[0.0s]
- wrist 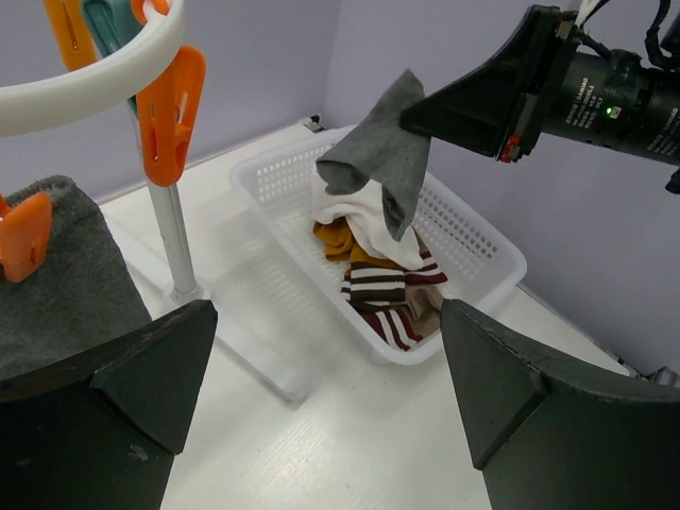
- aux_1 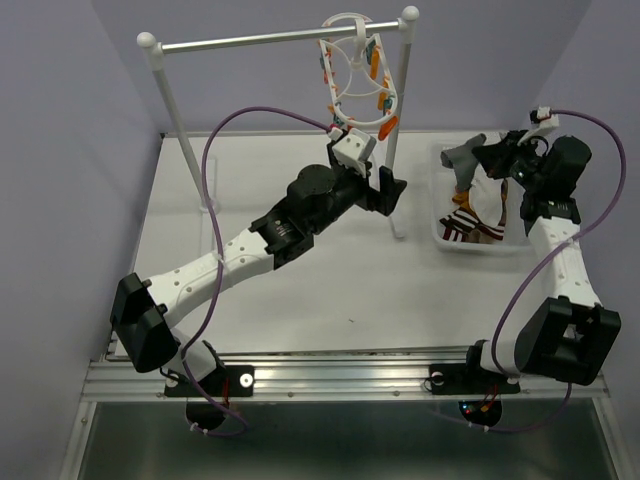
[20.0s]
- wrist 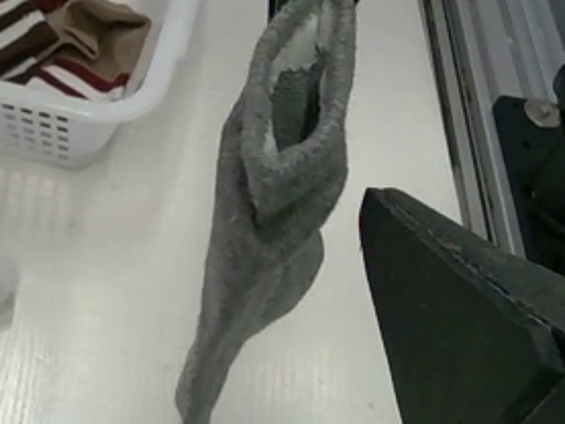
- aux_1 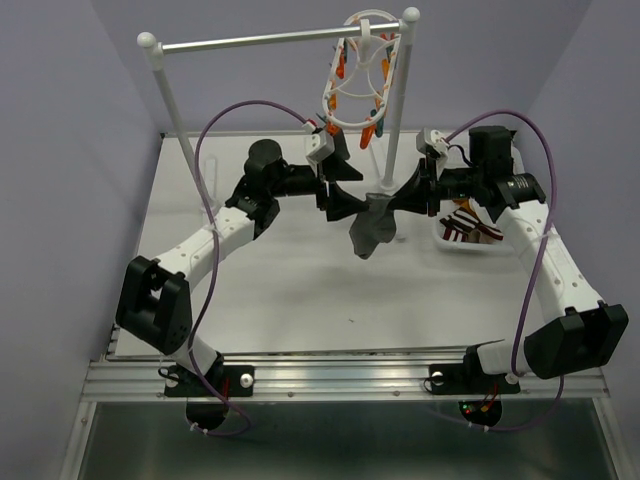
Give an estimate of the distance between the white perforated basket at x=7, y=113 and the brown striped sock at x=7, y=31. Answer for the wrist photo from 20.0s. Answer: From the white perforated basket at x=7, y=113 to the brown striped sock at x=7, y=31 it is 4.2in.
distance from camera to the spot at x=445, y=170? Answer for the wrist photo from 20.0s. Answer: The distance between the camera and the spot at x=445, y=170 comes out to 23.6in.
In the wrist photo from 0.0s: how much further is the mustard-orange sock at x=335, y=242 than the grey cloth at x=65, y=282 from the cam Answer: Behind the grey cloth at x=65, y=282, at a greater camera distance, sits the mustard-orange sock at x=335, y=242, by 17.6in.
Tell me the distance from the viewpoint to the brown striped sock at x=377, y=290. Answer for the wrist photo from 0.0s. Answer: The distance between the camera and the brown striped sock at x=377, y=290 comes out to 22.2in.
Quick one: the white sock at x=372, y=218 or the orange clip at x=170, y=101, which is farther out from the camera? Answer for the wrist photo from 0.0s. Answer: Seen from the camera, of the orange clip at x=170, y=101 and the white sock at x=372, y=218 the further one is the white sock.
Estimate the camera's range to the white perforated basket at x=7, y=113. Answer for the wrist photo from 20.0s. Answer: The camera sees the white perforated basket at x=7, y=113 at a depth of 17.1in.
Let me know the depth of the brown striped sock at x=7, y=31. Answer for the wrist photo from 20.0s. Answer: The range from the camera to the brown striped sock at x=7, y=31 is 20.2in.
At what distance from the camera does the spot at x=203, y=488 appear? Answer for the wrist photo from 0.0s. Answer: Relative to the camera, the spot at x=203, y=488 sits at a depth of 15.8in.
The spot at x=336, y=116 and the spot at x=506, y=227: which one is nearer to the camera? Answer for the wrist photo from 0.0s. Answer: Out of the spot at x=336, y=116 and the spot at x=506, y=227, closest to the camera is the spot at x=506, y=227.
